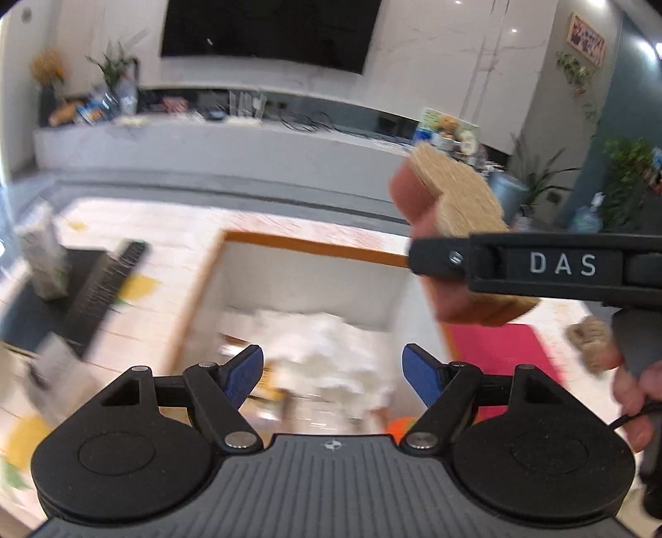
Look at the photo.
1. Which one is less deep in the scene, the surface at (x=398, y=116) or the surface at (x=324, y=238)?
surface at (x=324, y=238)
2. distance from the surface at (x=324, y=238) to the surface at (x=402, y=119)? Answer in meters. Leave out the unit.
1.56
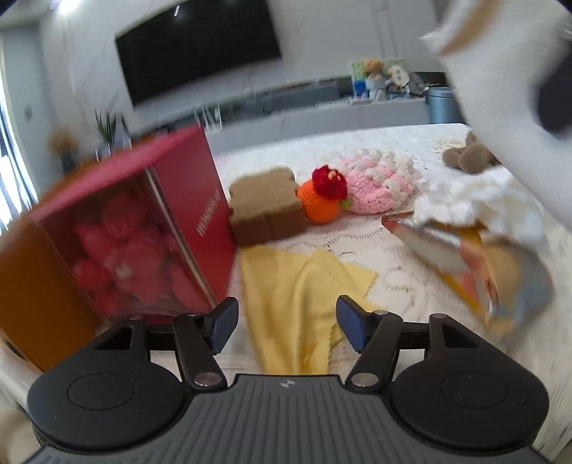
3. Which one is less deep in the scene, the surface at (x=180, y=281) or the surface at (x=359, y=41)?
surface at (x=180, y=281)
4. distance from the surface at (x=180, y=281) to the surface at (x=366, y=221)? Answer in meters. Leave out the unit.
0.17
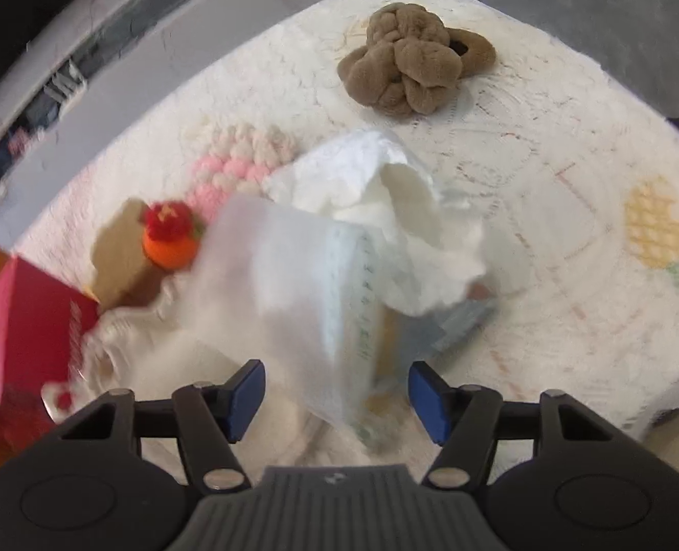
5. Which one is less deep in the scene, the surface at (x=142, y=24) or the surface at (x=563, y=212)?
surface at (x=563, y=212)
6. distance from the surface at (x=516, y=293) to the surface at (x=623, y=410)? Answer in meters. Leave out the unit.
0.08
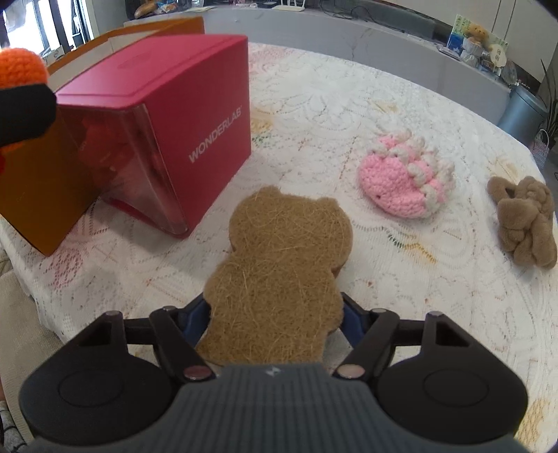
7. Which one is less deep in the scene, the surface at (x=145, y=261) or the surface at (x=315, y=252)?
surface at (x=315, y=252)
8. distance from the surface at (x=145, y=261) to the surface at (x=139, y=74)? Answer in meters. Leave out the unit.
0.14
